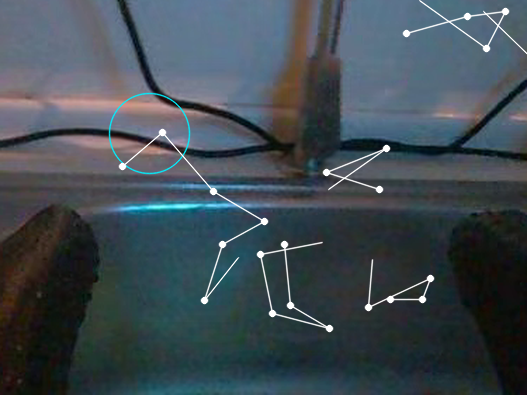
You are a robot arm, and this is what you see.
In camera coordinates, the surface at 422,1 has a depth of 45 cm.
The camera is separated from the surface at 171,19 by 41 cm.
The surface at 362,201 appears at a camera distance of 41 cm.
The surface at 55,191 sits 37 cm from the camera.
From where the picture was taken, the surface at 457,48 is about 47 cm away.
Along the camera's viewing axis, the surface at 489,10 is 46 cm out.
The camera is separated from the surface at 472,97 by 50 cm.
